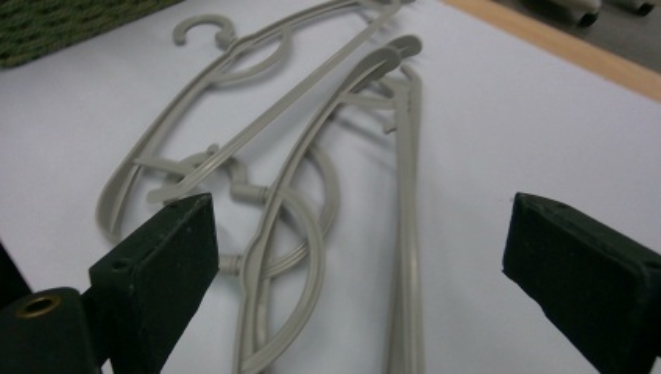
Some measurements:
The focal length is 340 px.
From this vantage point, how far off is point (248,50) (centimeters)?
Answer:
around 35.4 cm
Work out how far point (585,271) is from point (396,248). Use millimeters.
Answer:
around 170 mm
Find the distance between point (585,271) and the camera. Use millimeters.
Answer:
around 72 mm
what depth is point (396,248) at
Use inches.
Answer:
around 9.4 in
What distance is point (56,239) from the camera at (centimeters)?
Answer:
around 23.2 cm
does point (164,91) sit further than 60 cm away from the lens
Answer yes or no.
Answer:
no
